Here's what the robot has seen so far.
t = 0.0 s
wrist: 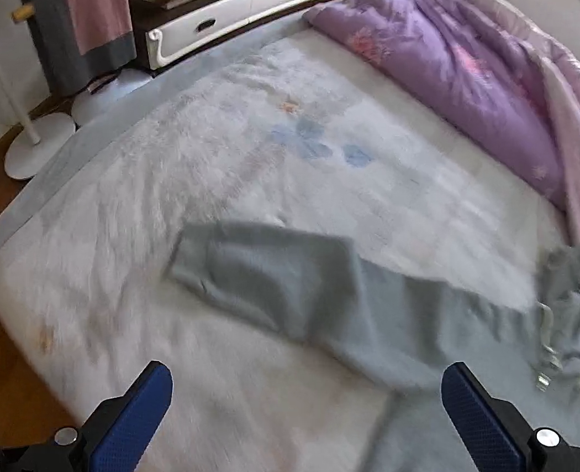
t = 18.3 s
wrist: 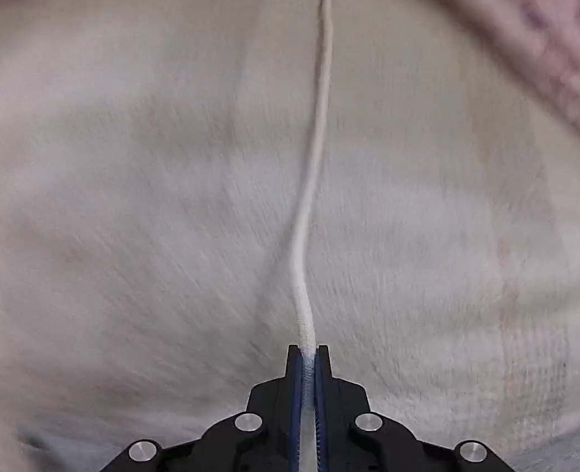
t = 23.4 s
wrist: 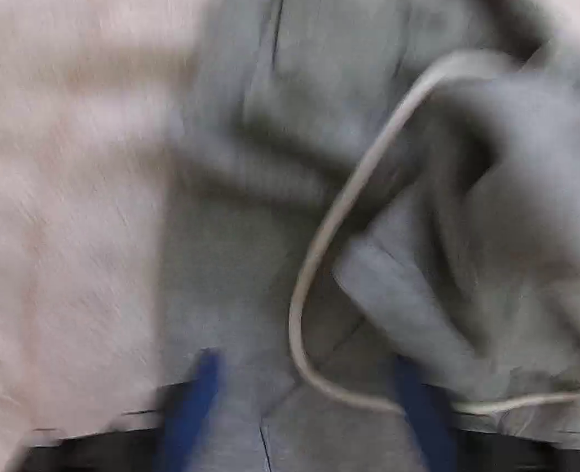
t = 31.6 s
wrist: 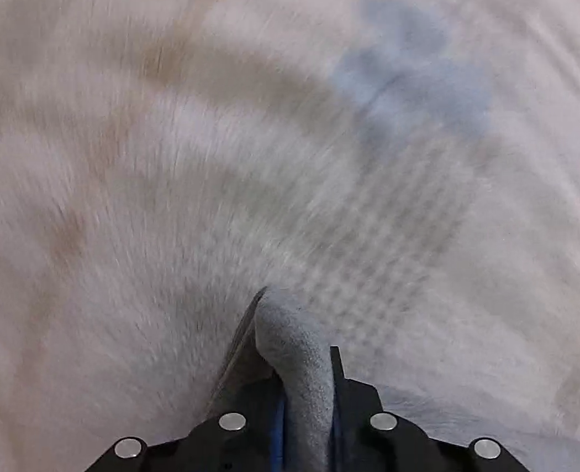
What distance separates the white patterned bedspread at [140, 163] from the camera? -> Close to 10.6cm.
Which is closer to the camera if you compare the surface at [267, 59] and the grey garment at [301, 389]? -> Closer: the grey garment at [301, 389]
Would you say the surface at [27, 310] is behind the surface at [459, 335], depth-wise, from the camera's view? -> no
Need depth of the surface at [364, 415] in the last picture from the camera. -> Approximately 7.7cm.
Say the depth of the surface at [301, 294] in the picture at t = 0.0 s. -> Approximately 47.1cm.
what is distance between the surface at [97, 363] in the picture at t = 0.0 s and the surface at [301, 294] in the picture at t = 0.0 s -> approx 31.1cm
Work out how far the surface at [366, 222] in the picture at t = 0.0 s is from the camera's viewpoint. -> The surface at [366, 222] in the picture at t = 0.0 s sits about 55.8cm away.
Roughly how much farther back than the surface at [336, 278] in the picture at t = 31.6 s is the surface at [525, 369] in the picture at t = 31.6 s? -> Roughly 2.3cm.
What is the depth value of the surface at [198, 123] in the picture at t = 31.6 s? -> Maybe 10.8cm.
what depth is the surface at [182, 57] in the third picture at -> Roughly 11.0cm from the viewpoint.
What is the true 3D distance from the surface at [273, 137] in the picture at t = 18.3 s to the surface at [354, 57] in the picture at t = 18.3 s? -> approx 8.1cm
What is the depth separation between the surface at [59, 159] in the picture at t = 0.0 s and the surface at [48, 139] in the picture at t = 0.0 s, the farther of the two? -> Around 47.7cm deeper.
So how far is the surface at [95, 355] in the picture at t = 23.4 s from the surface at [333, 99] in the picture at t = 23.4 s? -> My estimate is 13.5cm.
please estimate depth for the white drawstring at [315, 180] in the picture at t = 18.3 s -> Maybe 15.7cm.
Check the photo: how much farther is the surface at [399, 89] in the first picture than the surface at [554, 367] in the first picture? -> The surface at [399, 89] in the first picture is farther by 26.9cm.
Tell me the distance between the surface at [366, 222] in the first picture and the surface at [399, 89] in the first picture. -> 40.9cm or so.
